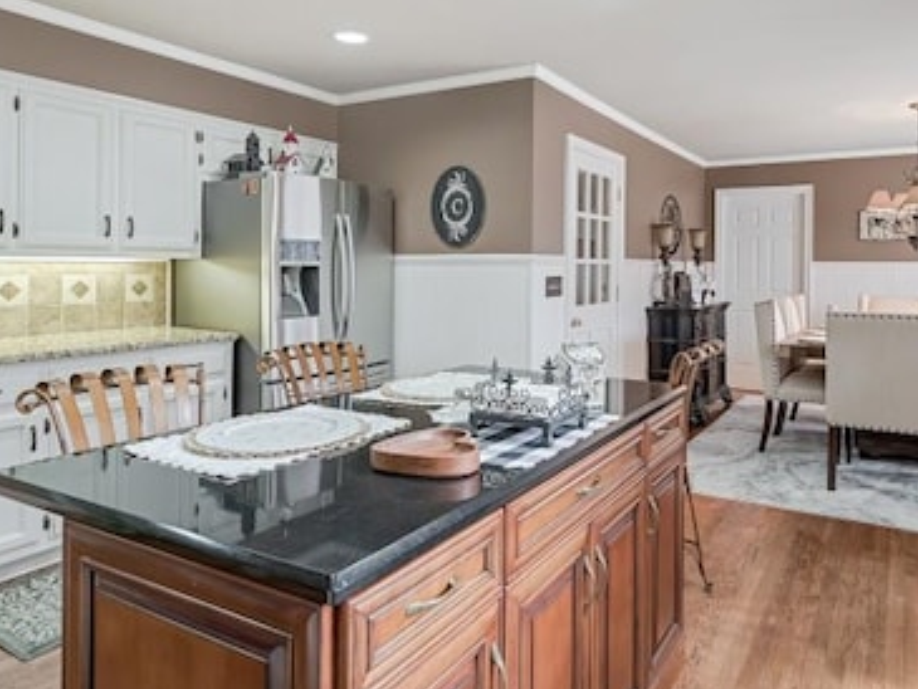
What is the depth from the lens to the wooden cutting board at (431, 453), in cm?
133.0
